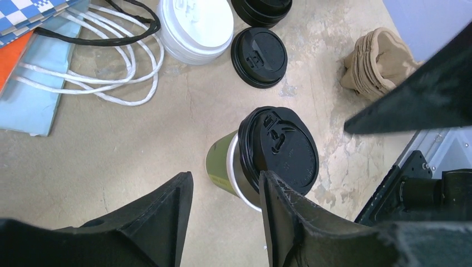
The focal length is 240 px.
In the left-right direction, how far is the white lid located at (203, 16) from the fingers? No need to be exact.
left by 0.03 meters

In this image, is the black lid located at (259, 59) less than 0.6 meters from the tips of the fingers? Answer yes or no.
yes

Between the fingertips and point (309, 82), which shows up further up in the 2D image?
point (309, 82)

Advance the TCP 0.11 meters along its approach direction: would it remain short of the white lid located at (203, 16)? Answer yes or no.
yes

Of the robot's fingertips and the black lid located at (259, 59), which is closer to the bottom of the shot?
the robot's fingertips

